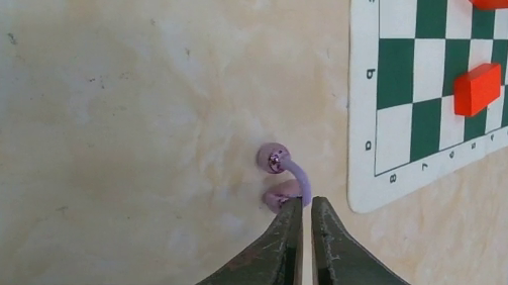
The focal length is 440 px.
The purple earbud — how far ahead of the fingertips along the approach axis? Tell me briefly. The purple earbud: 3.6 centimetres.
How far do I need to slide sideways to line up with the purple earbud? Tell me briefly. Looks like 1.4 centimetres to the left.
